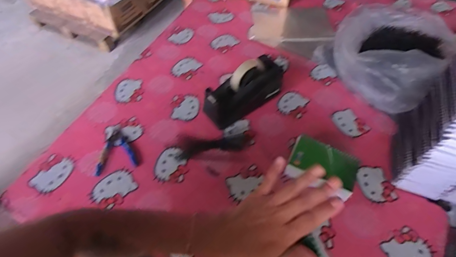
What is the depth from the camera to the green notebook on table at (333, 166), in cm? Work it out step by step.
Opposite edges: (290, 153), (355, 181)
Real span across the view ~ 14.6 cm
Span in pixels = sqrt((355 - 290)**2 + (181 - 153)**2) = 71 px
Focal length ~ 300 px
Distance from the camera = focal length * real span / span in pixels = 300 * 14.6 / 71 = 61.7 cm
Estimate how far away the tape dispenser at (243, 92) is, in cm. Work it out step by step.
Opposite edges: (208, 117), (279, 65)
Real span across the view ~ 21.7 cm
Span in pixels = sqrt((279 - 208)**2 + (117 - 65)**2) = 88 px
Distance from the camera = focal length * real span / span in pixels = 300 * 21.7 / 88 = 74.0 cm
